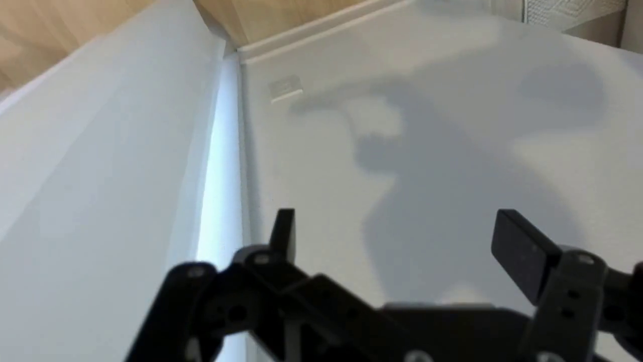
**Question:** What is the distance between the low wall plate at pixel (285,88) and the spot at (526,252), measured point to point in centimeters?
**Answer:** 68.0 cm

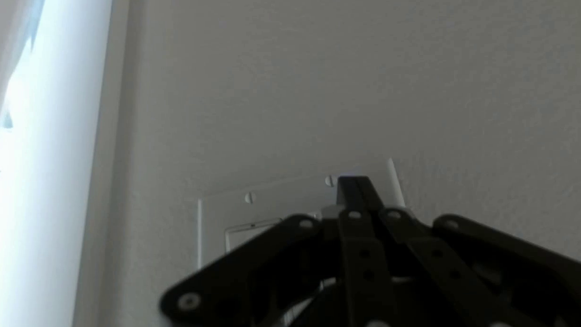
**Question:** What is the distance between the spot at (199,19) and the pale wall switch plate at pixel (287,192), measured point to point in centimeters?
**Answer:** 15.8 cm

